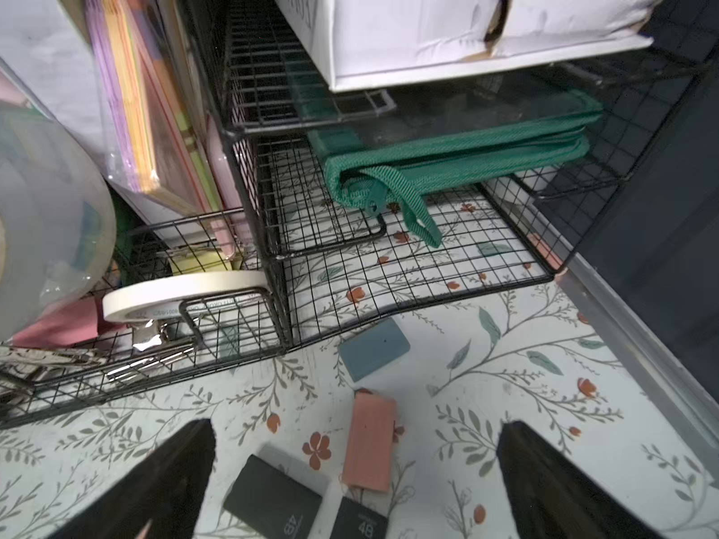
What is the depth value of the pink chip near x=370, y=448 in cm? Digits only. 16.7
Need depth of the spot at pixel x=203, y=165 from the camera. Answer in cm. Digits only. 17.9
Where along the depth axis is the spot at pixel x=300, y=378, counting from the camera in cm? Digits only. 20.0
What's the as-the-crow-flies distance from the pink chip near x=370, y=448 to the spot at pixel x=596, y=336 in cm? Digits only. 17.8
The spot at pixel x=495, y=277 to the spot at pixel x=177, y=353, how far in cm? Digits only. 24.5
